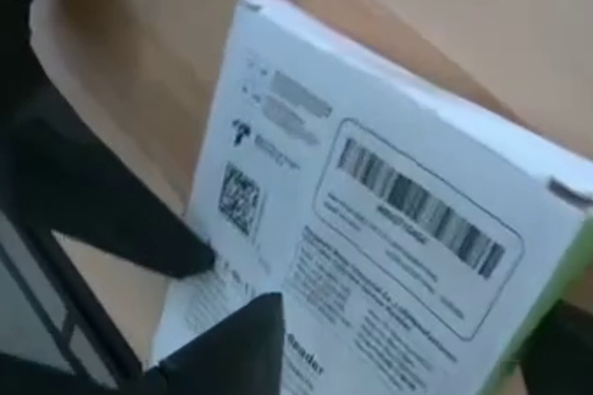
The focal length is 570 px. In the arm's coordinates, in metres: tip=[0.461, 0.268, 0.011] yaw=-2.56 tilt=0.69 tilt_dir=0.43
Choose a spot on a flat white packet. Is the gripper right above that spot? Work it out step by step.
Flat white packet: pixel (378, 292)
Where the gripper would land: (415, 325)
Error right in the picture ≈ -0.009 m
Error up in the picture ≈ 0.005 m
Picture right, in the arm's axes = (cos(yaw), sin(yaw)) = (cos(-2.56), sin(-2.56)) = (-0.836, -0.549)
Picture up, in the arm's axes = (-sin(yaw), cos(yaw)) = (0.549, -0.836)
Move = error right × picture right + error up × picture up = -0.009 × (-0.836, -0.549) + 0.005 × (0.549, -0.836) = (0.010, 0.001) m
Target = tip + move = (0.461, 0.268) + (0.010, 0.001) = (0.471, 0.269) m
Length of the move = √(0.010² + 0.001²) = 0.010 m
Lined up (within 0.02 m)? 0.010 < 0.02, so yes
